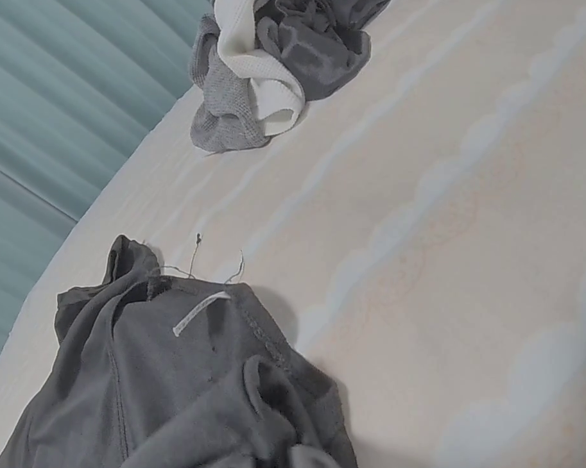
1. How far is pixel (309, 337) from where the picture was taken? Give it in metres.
Approximately 0.128 metres
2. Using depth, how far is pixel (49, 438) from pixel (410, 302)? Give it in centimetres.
Approximately 27.7 centimetres
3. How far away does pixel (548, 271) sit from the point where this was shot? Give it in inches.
Approximately 3.4 inches
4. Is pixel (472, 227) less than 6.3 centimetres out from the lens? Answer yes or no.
No
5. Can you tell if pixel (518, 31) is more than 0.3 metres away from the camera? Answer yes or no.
No
